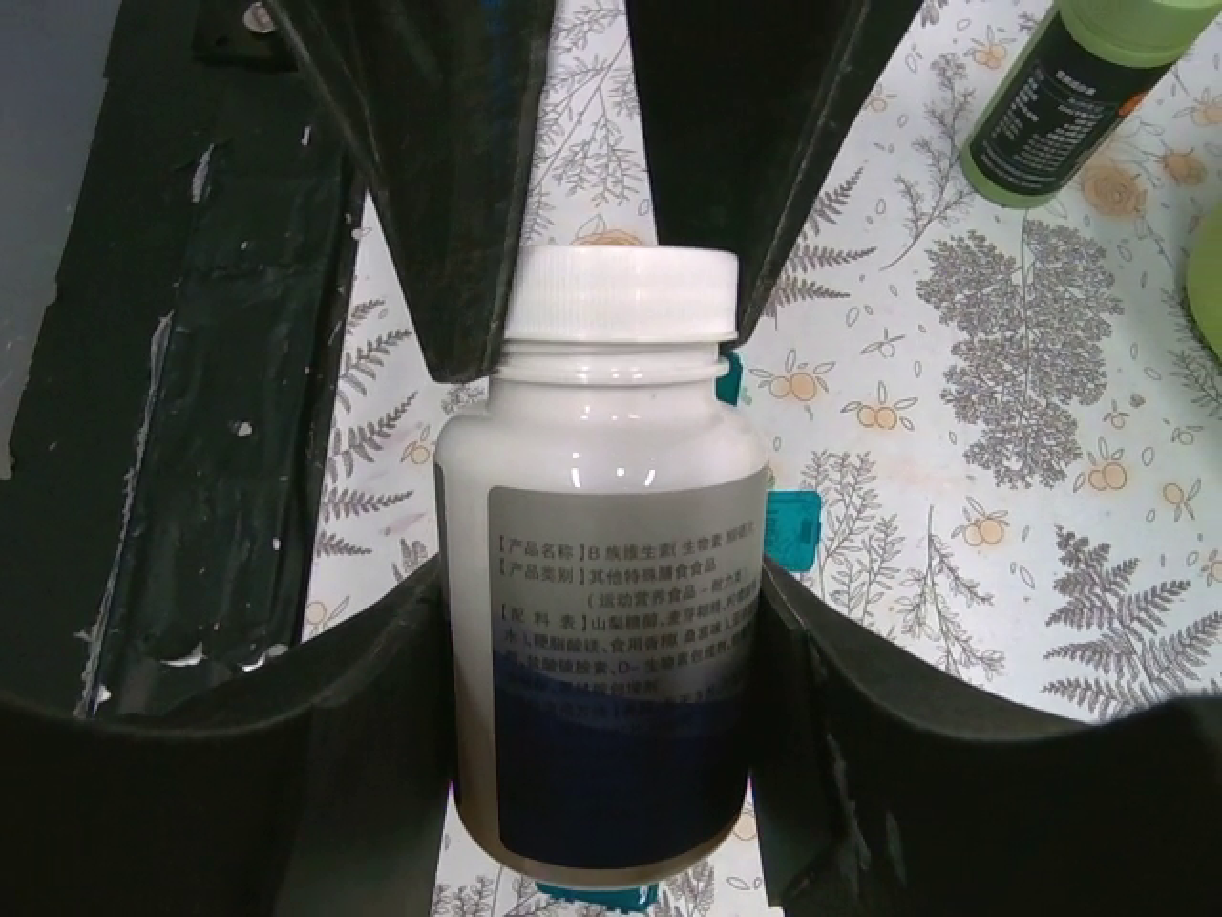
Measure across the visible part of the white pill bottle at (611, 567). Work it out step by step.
Real size ≈ 4.5 cm
Opposite edges: (445, 567), (760, 567)
Size in the image = 760 - 445 = 315 px
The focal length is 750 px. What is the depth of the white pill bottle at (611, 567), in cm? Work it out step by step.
Depth = focal length · real size / size in the image = 750 · 4.5 / 315 = 10.7 cm
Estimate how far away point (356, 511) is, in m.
0.299
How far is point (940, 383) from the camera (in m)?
0.317
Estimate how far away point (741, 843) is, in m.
0.264
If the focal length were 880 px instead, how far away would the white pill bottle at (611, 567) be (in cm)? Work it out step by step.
Depth = focal length · real size / size in the image = 880 · 4.5 / 315 = 12.6 cm
